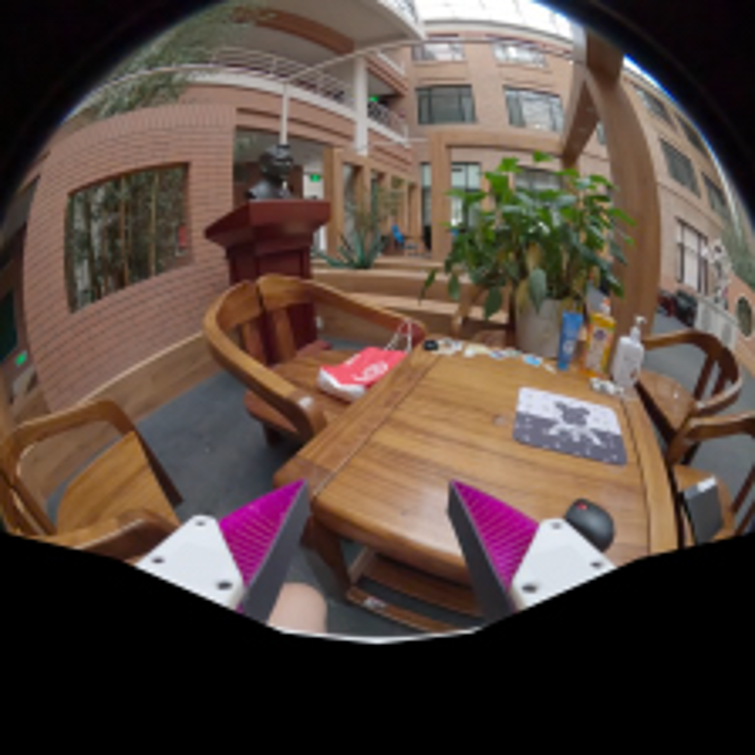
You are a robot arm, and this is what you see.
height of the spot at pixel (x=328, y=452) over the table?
~0.000 meters
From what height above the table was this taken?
~0.336 meters
